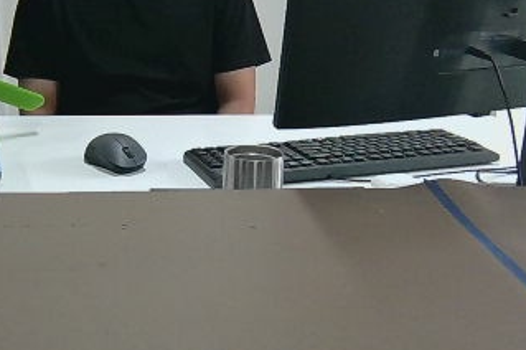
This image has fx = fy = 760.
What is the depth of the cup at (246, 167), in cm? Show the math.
Real size ≈ 5.6 cm
Edges: (223, 167), (282, 167)
Size in pixels = 282 - 223 = 59 px
Depth = focal length * real size / size in pixels = 760 * 5.6 / 59 = 72.1 cm
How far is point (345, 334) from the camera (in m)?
0.446
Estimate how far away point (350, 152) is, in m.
1.094
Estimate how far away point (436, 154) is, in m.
1.094
